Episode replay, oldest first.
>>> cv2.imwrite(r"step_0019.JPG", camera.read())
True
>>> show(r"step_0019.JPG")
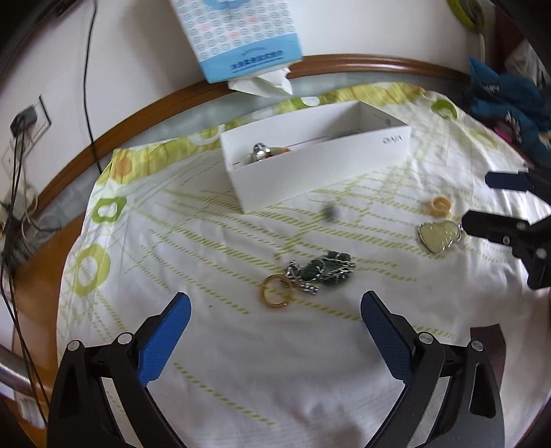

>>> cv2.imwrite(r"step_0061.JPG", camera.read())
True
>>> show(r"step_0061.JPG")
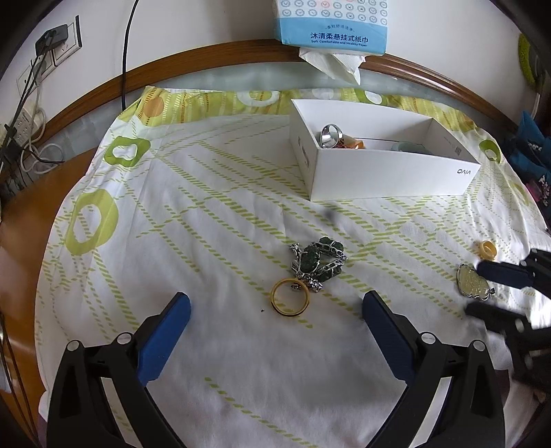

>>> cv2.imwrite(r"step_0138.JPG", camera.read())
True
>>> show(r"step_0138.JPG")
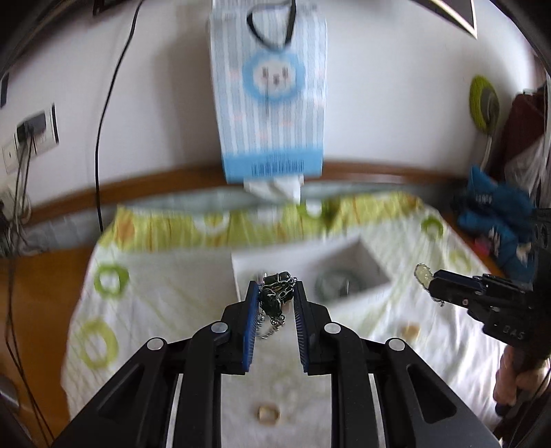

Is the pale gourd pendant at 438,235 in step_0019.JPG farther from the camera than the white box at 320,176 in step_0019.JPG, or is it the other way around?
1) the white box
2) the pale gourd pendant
1) the white box
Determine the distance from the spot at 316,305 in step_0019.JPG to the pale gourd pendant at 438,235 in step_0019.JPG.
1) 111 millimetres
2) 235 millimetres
1) 111 millimetres
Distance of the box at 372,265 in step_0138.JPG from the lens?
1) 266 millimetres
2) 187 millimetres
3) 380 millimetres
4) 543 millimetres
1) 266 millimetres
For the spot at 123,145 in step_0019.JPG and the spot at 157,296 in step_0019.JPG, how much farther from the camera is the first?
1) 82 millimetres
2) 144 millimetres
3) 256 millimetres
2) 144 millimetres
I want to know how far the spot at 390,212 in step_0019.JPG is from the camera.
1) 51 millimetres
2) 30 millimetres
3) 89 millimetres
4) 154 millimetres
4) 154 millimetres
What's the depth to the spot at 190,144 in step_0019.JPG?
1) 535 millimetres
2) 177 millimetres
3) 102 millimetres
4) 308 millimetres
4) 308 millimetres
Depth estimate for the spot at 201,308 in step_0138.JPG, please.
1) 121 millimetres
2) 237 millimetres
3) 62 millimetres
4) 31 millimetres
2) 237 millimetres
